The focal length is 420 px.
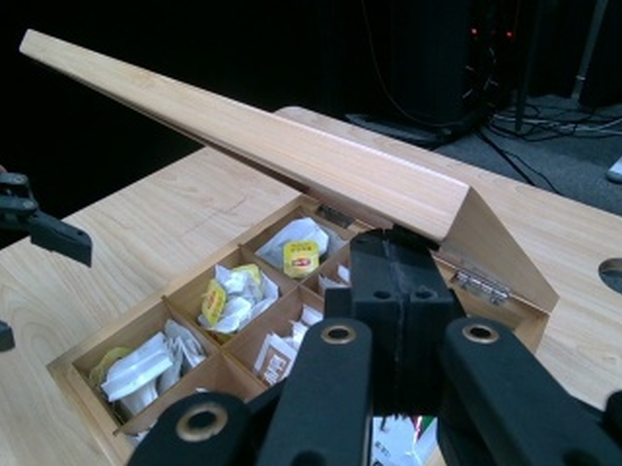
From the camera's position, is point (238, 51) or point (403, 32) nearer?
point (238, 51)

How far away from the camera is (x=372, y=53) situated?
1614 mm

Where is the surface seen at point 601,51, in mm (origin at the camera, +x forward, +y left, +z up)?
(1671, -1229, 771)

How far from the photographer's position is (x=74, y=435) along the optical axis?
324mm

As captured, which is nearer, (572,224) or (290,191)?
(572,224)

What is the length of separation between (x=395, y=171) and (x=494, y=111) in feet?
6.673

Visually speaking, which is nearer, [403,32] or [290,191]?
[290,191]

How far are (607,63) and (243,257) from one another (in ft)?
6.660

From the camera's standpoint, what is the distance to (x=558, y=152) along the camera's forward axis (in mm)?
1611

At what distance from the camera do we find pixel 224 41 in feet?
3.992

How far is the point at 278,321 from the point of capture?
0.981ft

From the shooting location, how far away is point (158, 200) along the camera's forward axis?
547 mm

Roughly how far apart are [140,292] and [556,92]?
217.3 cm

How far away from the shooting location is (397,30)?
1530 millimetres

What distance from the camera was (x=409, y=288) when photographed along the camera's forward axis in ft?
0.261

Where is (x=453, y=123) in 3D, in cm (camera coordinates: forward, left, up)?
(165.7, -57.8, 44.3)

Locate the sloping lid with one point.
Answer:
(259, 146)

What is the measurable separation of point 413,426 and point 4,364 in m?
0.356
